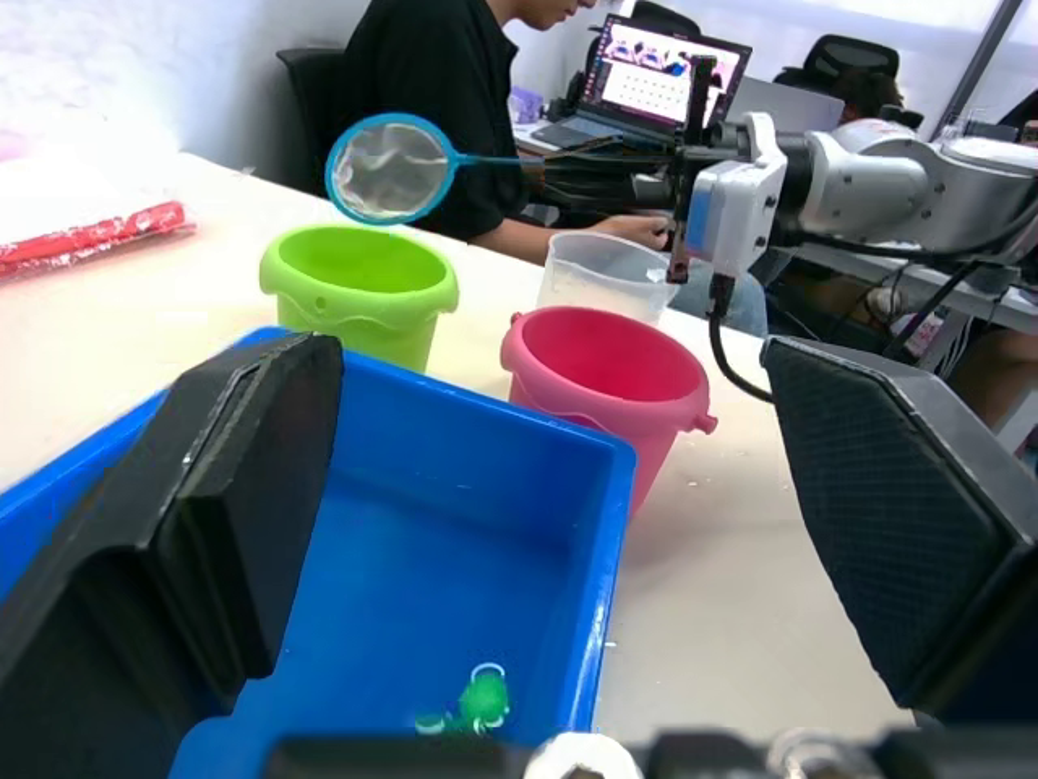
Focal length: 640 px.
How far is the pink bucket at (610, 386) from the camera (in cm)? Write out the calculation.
True size ~ 10.3 cm
Edge pixels: (529, 314), (672, 441)
Size in pixels = sqrt((672 - 529)**2 + (441 - 314)**2) = 191 px
Depth = focal length * true size / size in pixels = 640 * 10.3 / 191 = 34.5 cm
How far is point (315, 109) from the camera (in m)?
0.923
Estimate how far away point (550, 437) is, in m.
0.293
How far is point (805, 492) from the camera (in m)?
0.088
